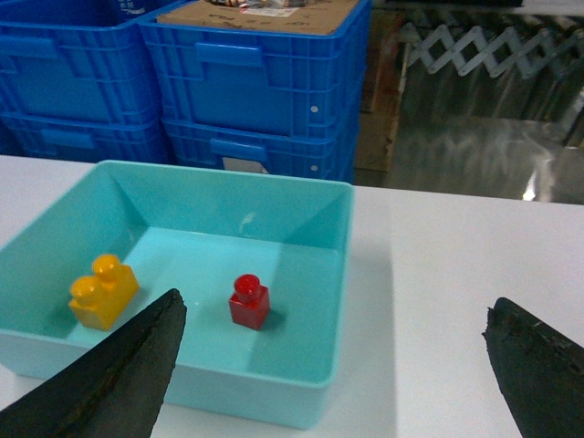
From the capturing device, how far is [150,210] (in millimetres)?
480

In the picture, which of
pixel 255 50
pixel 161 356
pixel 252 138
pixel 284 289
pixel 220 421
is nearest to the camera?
pixel 161 356

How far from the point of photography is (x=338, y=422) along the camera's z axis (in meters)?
0.319

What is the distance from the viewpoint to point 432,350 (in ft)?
1.219

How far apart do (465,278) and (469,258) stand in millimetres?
38

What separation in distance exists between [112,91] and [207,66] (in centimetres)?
16.6

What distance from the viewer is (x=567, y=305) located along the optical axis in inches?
16.45

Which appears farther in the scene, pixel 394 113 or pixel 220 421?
pixel 394 113

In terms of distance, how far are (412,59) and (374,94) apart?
445 mm

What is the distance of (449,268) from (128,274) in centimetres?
37.5

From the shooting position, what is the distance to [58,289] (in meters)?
0.389

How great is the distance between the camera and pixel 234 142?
2.064 ft

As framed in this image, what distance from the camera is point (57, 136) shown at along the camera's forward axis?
66.3cm

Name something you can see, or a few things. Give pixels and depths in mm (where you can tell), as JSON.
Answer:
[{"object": "blue box", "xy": [228, 174]}, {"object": "red block", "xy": [248, 302], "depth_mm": 360}]

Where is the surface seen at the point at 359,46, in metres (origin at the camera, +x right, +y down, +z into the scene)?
(0.117, -0.338, 0.677)

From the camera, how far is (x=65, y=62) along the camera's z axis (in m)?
0.576

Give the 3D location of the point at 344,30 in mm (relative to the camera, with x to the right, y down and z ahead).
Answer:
(70, -286, 526)

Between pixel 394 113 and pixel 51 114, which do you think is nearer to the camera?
pixel 51 114
